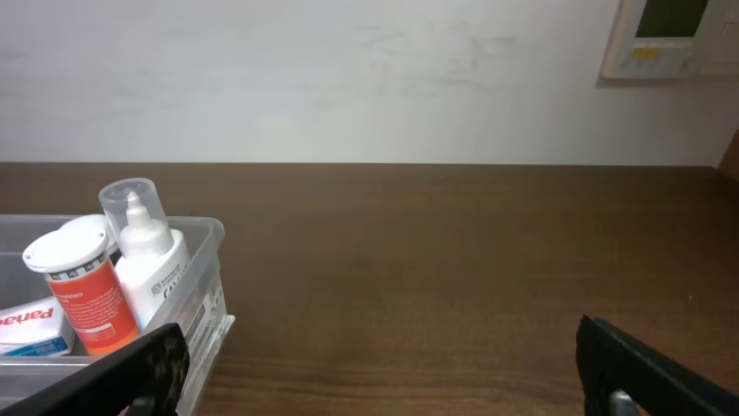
Of the wall panel at (670, 36) and the container at (202, 302), which is a longer way from the camera?
a. the container
b. the wall panel
b. the wall panel
What depth does the camera see the spot at (166, 207) at?
a. 496 millimetres
b. 708 millimetres
a. 496 millimetres
Checking: how far is the orange bottle at (81, 290) from my camera right now?
a. 123 millimetres
b. 435 millimetres
c. 187 millimetres
d. 285 millimetres
c. 187 millimetres
Determine the distance from the container at (202, 302) to the spot at (172, 37).
a. 290 millimetres
b. 450 millimetres
b. 450 millimetres
What's the depth to the spot at (666, 287)?
a. 361 millimetres
b. 203 millimetres
a. 361 millimetres
Determine whether the spot at (641, 333) is positioned at a distance of less than 600 millimetres from the camera.
a. Yes
b. No
a. Yes
For this photo, is the spot at (356, 79) or the spot at (516, 301) closer to the camera?
a. the spot at (516, 301)
b. the spot at (356, 79)
a. the spot at (516, 301)
How far is it from the wall panel at (670, 36) over to the spot at (516, 301)?
a. 265 millimetres
b. 447 millimetres
b. 447 millimetres
